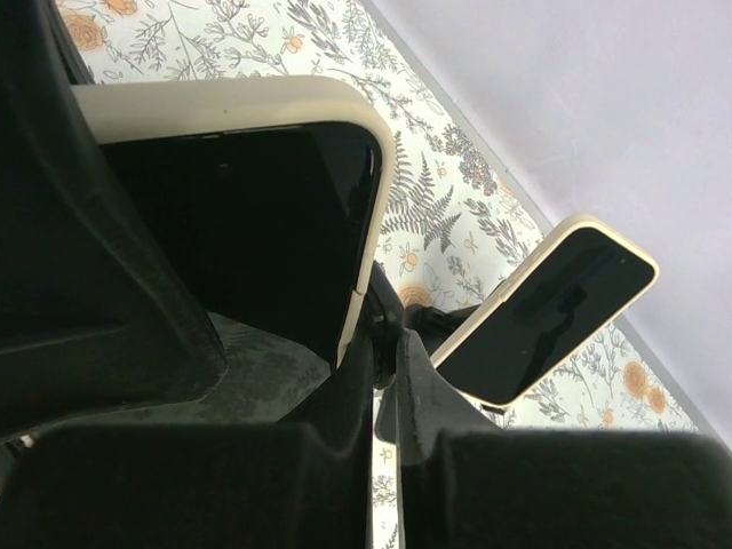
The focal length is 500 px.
* **depth reading for the spot at pixel column 617, row 58:** 40 centimeters
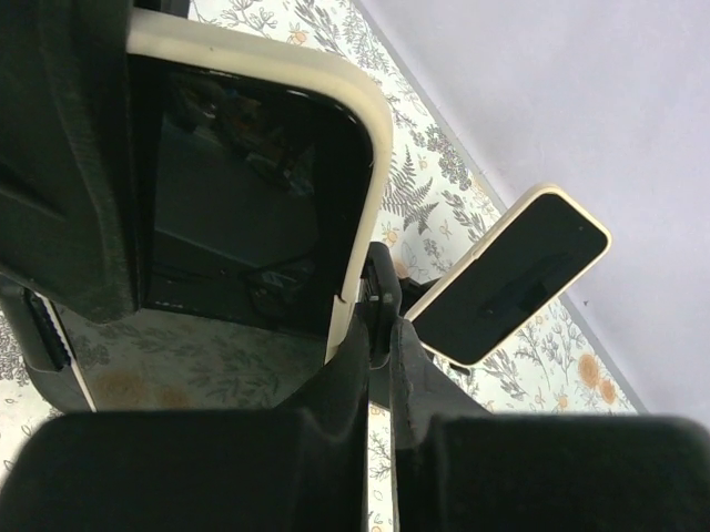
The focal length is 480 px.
* **depth reading for the spot at pixel column 132, row 325:** 13 centimeters
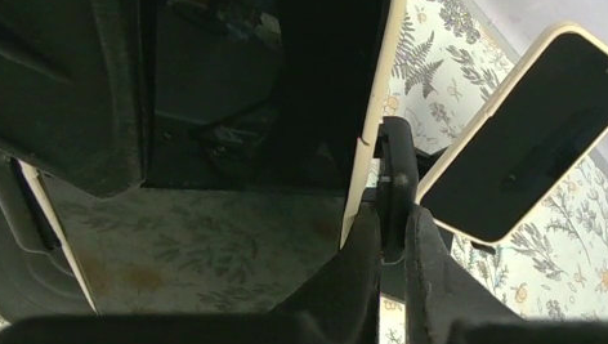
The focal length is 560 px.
* **depth reading for the spot at pixel column 343, row 102:** 11 centimeters
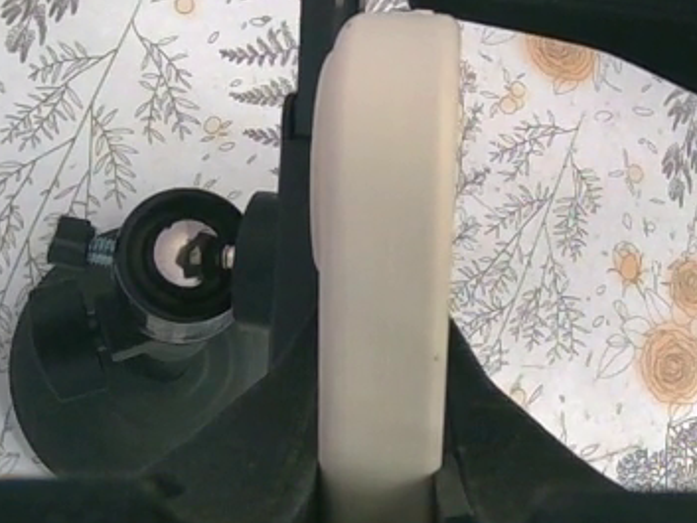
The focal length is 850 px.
* **depth reading for the spot at pixel column 464, row 372:** 11 centimeters
